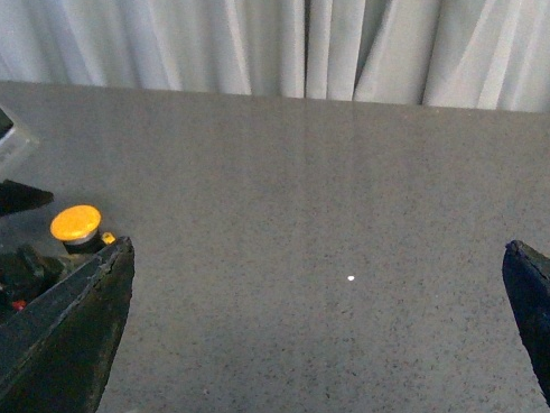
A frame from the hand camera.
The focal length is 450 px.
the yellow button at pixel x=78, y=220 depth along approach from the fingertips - 0.209 m.
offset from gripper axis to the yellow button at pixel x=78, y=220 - Left: 0.174 m, down: 0.159 m.
